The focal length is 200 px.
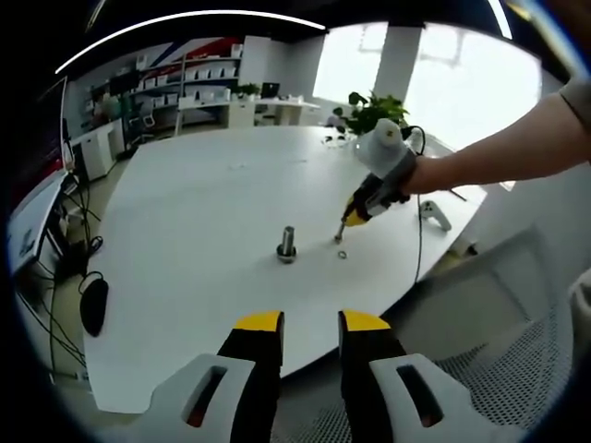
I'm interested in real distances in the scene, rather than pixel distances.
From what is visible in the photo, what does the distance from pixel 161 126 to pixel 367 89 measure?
15.147 ft

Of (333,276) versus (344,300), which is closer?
(344,300)

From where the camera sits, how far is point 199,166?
57.4 centimetres

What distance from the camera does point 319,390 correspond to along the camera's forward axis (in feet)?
0.62

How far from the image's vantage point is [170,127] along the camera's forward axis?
3408mm

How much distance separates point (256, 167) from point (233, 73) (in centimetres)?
483.6

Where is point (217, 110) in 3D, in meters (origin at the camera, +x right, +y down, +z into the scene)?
(-2.227, -2.829, 3.795)

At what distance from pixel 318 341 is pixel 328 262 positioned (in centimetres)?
15.2

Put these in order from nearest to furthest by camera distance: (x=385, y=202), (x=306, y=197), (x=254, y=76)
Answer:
(x=385, y=202) → (x=306, y=197) → (x=254, y=76)

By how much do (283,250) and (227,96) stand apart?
316.8 cm

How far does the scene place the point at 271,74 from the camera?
3871mm

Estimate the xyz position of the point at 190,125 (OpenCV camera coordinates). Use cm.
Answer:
(-289.0, -247.6, 368.9)

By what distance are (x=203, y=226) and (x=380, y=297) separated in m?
0.38

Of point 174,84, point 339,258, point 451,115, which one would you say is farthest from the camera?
point 174,84

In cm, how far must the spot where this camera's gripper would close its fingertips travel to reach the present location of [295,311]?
16.9

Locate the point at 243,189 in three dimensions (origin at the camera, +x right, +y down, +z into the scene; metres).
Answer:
(-0.176, -0.098, 0.501)

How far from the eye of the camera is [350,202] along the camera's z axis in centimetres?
36.4

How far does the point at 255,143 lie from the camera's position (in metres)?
0.81

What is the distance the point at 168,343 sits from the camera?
184mm

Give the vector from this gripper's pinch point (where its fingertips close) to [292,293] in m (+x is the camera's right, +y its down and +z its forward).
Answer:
(-0.023, 0.057, 0.172)

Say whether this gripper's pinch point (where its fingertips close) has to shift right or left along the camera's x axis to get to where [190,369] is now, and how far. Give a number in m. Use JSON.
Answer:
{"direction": "left", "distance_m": 0.041}

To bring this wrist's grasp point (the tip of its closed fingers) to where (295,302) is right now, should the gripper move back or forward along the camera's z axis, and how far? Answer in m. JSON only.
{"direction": "forward", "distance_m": 0.162}

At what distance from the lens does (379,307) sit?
29.7 centimetres

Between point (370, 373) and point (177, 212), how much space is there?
0.48 metres

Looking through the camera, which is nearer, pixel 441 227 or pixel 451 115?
pixel 441 227

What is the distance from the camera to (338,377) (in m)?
0.21

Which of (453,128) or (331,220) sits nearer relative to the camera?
(331,220)
